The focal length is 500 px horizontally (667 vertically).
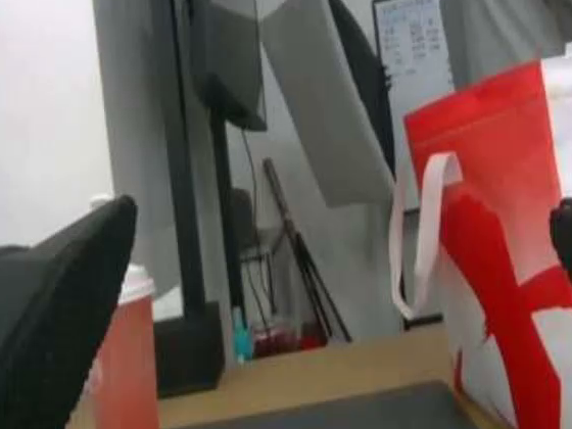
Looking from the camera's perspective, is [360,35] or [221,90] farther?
[360,35]

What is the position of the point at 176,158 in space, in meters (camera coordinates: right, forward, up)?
(-0.228, 1.043, 0.088)

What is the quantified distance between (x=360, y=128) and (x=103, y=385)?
1.491 m

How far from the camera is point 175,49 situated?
3.394 feet

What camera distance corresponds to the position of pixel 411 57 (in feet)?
9.461

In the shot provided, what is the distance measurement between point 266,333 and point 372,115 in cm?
90.4

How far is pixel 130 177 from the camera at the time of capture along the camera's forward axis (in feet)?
3.313

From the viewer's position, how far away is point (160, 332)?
0.832m

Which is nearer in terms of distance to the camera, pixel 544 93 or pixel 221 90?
pixel 544 93

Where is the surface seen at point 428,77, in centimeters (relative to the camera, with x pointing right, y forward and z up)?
(84.2, 288.4, 60.8)

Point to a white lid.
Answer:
(137, 285)

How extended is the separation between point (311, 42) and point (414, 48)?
1.249 m

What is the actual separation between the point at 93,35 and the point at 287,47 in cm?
112.7

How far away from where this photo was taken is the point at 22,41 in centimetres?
93.7

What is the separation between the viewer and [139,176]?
1057 mm

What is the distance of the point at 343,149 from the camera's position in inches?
79.37

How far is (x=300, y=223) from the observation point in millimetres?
3494
